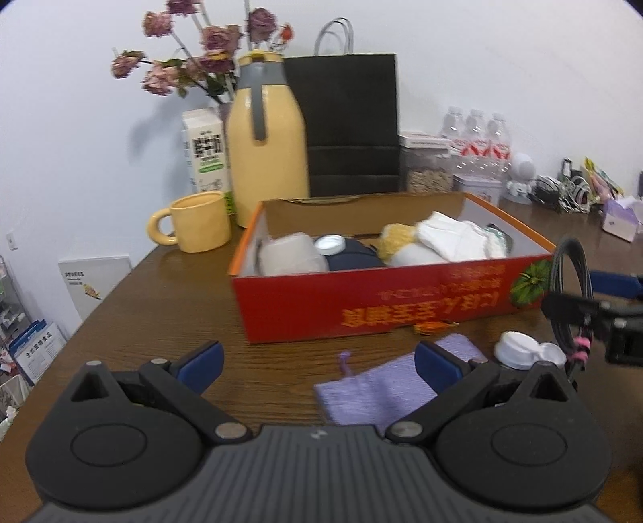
In camera coordinates, pixel column 174, row 147 has a depth of 68.6 cm.
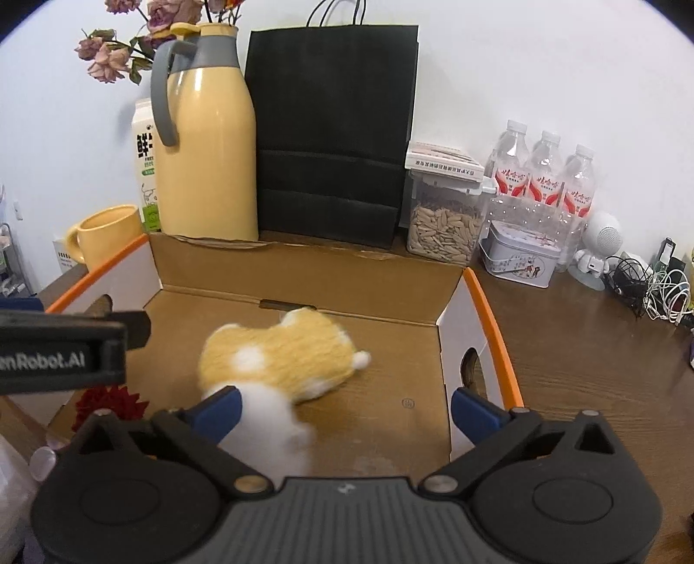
In camera coordinates, pixel column 433, row 287 has a depth of 28.6 cm.
